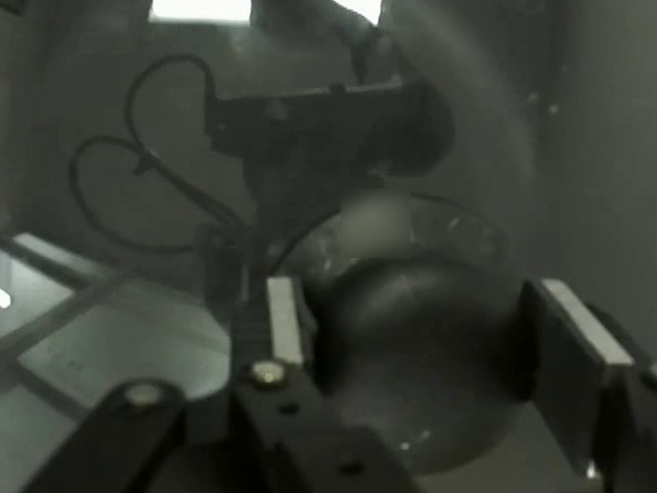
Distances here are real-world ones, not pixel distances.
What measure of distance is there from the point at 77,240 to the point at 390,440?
0.09m

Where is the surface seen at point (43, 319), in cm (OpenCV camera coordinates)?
(-7.2, 1.8, 20.0)

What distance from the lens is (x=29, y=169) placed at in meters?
0.19

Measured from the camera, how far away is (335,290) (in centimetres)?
15.8

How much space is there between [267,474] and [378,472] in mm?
19

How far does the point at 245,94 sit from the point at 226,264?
0.139 feet

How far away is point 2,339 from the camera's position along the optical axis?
19.9 cm

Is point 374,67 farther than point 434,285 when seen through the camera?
Yes

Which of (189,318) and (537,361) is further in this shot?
(189,318)

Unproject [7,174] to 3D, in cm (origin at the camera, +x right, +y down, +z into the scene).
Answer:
(-7.7, -1.7, 18.9)

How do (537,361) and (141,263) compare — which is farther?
(141,263)

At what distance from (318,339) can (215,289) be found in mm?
52

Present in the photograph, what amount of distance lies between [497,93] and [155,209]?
8.6 centimetres

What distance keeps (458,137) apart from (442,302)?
0.06m

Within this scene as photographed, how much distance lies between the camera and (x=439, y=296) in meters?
0.15

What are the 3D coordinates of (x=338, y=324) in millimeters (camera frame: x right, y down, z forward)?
(2, 15, 154)

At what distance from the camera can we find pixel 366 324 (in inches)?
6.00

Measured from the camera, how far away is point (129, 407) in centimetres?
11.2

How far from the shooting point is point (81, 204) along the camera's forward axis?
19.3 centimetres

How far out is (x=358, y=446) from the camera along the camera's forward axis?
102mm

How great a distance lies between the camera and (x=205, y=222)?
0.20 meters
